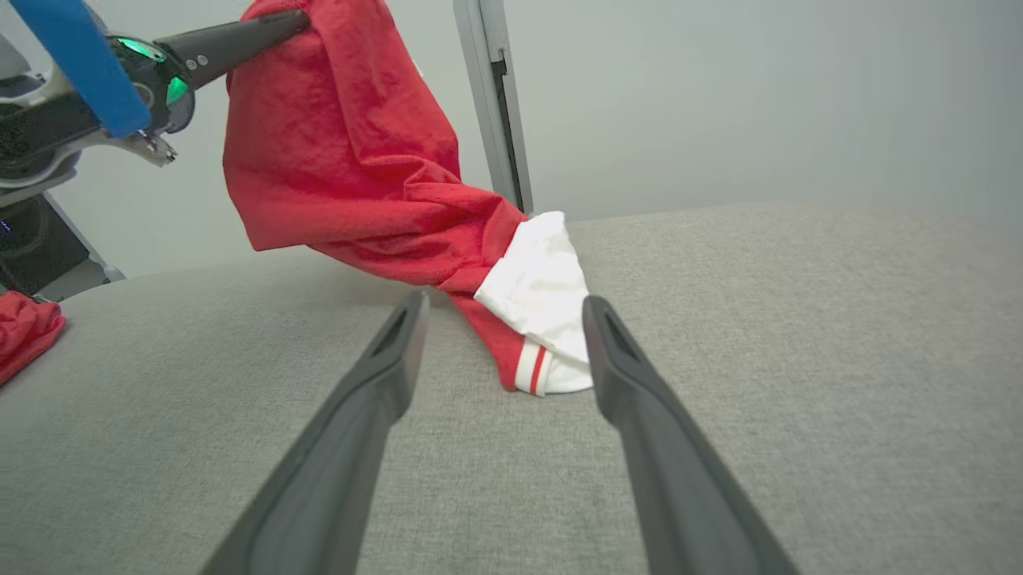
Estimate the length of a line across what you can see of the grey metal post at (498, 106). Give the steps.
Actual span ≈ 6.7 cm
Edge pixels: (475, 110), (518, 103)
Span in pixels = √((518 - 475)² + (110 - 103)²) = 44 px
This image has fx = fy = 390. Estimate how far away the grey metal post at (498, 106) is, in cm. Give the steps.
Distance from the camera = focal length × actual span / span in pixels = 390 × 6.7 / 44 = 59.4 cm
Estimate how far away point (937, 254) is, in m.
0.258
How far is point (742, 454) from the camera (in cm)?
17.1
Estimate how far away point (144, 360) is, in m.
0.310
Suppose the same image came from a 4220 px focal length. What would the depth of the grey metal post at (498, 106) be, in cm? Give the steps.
Distance from the camera = focal length × actual span / span in pixels = 4220 × 6.7 / 44 = 642.6 cm
